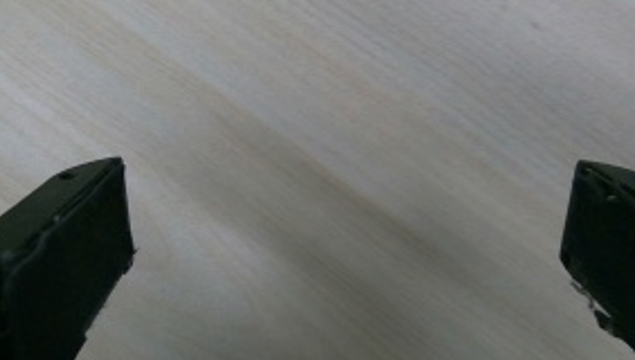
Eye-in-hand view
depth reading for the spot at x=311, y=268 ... 13.5 centimeters
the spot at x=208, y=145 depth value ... 13.4 centimeters
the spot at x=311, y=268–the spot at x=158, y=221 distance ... 4.5 centimeters
